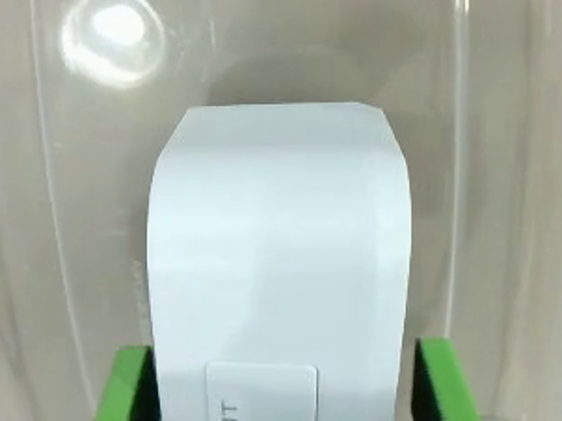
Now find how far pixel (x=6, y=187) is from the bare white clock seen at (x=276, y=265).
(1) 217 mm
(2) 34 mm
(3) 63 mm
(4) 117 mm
4

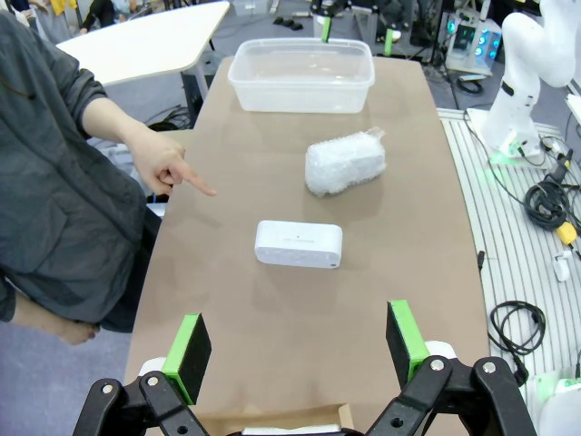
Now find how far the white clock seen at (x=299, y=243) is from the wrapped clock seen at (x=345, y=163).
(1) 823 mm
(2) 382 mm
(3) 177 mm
3

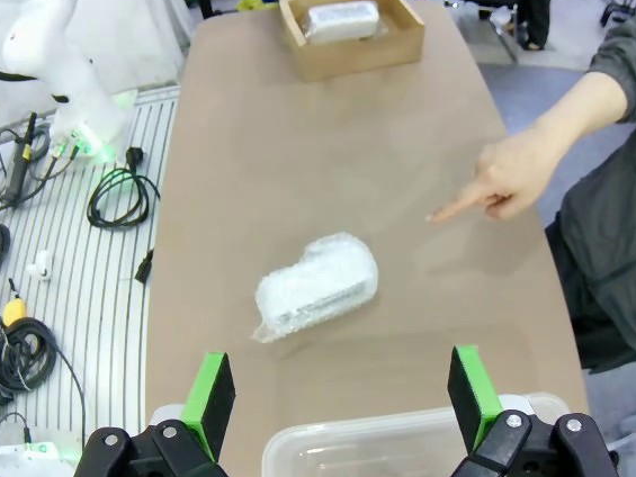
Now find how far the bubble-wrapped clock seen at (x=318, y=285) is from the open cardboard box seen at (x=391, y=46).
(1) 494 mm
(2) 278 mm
1

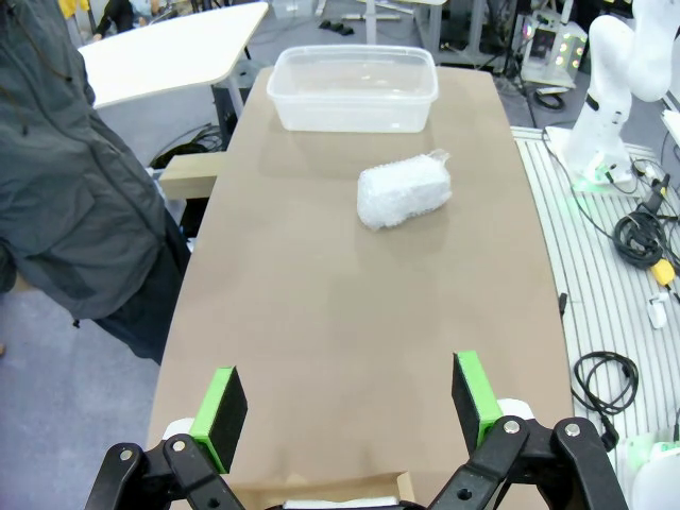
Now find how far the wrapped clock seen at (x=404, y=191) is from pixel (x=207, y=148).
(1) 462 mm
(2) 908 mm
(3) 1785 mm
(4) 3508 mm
3

